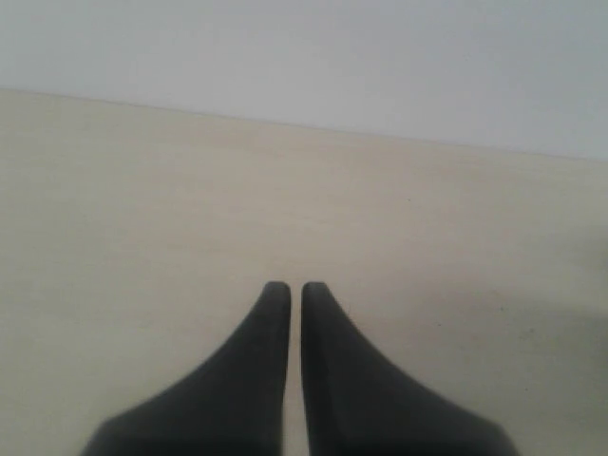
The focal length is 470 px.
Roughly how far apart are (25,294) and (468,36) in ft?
1.91

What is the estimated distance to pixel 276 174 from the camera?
57.2 centimetres

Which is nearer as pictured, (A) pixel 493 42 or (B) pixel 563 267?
(B) pixel 563 267

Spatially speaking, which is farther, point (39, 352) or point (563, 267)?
point (563, 267)

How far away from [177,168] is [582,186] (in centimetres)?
52.6

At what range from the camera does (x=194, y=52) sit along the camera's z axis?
26.11 inches

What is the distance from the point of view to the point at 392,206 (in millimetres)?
533

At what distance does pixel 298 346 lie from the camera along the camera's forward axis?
10.1 cm

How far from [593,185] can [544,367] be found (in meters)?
0.37

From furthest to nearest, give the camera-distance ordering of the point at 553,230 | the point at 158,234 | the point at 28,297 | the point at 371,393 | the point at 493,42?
the point at 493,42, the point at 553,230, the point at 158,234, the point at 28,297, the point at 371,393

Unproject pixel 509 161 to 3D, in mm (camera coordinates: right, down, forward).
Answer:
(297, -66, 674)

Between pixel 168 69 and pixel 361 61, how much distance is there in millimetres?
277

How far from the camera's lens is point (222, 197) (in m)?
0.52

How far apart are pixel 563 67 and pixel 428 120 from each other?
18.3 cm

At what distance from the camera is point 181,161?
1.886 ft

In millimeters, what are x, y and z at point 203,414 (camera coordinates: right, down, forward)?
(-12, 25, 58)

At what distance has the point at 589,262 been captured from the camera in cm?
47.9

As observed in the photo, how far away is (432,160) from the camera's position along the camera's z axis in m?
0.65

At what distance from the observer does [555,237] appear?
1.682 feet

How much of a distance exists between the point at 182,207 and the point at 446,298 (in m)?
0.28

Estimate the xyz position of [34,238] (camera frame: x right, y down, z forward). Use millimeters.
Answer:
(-242, 29, 427)

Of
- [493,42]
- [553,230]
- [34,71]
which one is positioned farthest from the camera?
[34,71]

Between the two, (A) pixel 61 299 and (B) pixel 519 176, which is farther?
(B) pixel 519 176
